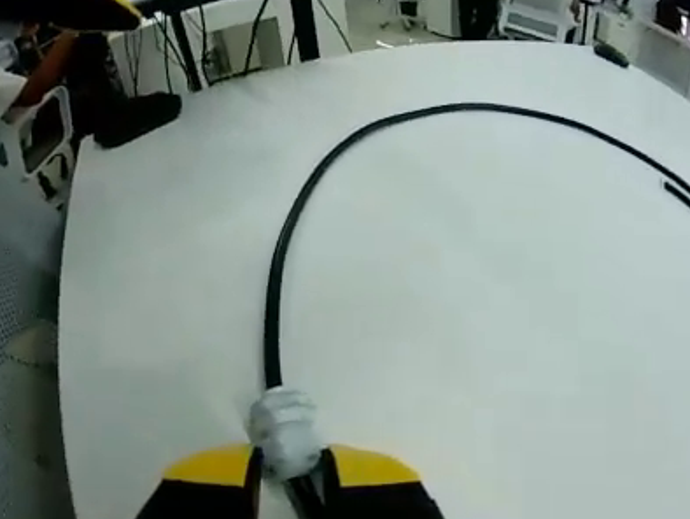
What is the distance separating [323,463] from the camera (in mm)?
104

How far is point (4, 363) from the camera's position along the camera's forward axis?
0.135m

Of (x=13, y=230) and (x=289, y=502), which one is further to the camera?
(x=13, y=230)

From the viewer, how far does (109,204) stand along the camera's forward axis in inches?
9.32

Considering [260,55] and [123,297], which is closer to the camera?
[123,297]

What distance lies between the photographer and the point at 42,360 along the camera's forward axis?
0.159 meters

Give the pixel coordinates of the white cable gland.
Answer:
[284,432]

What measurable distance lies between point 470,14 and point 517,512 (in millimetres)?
3599

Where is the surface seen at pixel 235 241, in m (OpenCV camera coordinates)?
(-0.060, -0.011, 0.198)

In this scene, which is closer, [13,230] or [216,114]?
[13,230]

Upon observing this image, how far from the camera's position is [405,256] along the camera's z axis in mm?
187

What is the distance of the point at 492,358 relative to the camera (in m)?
0.145

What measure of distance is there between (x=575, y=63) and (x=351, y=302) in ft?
2.226

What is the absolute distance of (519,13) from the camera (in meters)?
1.913

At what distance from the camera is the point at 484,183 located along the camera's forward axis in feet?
0.761

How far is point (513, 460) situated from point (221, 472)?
0.104 metres

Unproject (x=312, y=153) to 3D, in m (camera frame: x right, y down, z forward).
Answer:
(-0.022, -0.077, 0.262)

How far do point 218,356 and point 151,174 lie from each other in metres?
0.186
